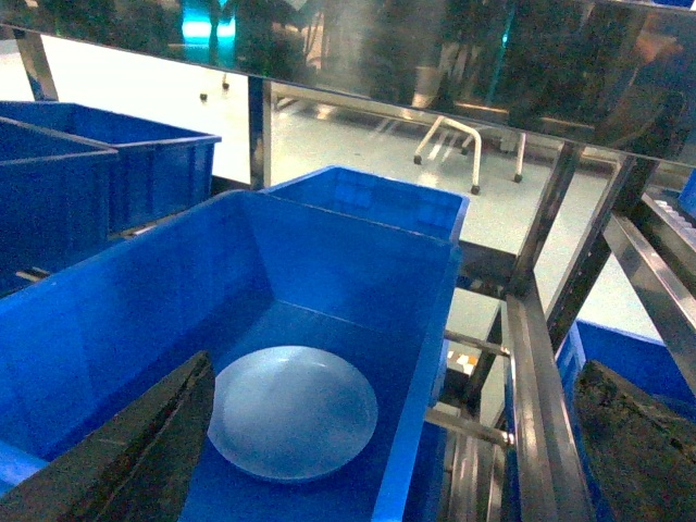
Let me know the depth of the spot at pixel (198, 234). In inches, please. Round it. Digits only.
22
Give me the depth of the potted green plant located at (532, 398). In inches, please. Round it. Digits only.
Can't see any potted green plant.
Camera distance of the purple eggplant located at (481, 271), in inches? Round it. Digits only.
Purple eggplant not found.
